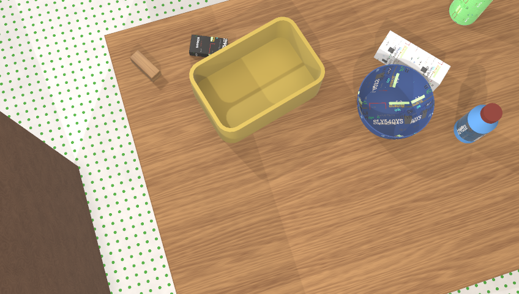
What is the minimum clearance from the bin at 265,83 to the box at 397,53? 11.1 cm.
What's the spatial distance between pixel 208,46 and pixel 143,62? 11.6 cm.
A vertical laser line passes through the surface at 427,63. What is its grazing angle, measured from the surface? 90°.
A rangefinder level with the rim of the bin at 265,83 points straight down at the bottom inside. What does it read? 7.0 cm.
